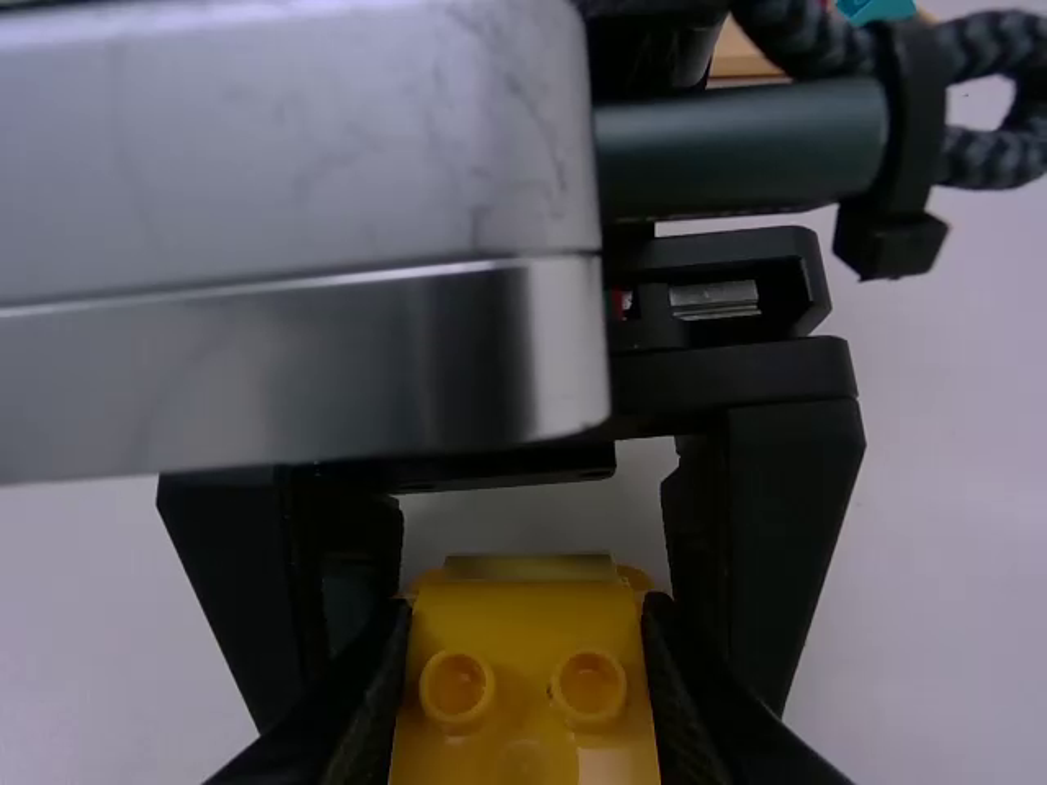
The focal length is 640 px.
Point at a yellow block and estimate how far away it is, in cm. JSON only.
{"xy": [550, 661], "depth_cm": 7.2}
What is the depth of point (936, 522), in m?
0.15
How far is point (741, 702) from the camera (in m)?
0.07
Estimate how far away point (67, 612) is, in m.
0.15
